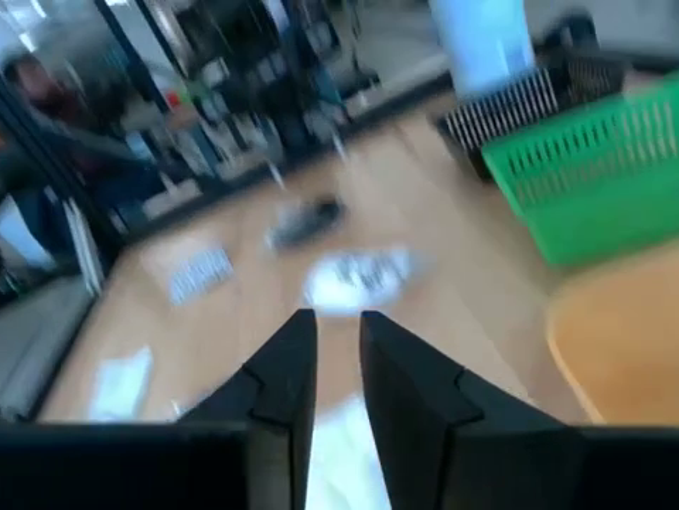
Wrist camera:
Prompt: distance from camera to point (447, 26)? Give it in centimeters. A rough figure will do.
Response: 59 cm

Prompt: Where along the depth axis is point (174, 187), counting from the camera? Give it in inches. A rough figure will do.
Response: 30 in

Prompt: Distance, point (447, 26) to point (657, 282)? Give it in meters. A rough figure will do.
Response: 0.49 m

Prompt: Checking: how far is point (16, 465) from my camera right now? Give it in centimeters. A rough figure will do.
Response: 3 cm

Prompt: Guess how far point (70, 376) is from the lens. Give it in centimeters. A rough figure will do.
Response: 49 cm

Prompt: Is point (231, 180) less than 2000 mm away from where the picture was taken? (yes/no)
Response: yes

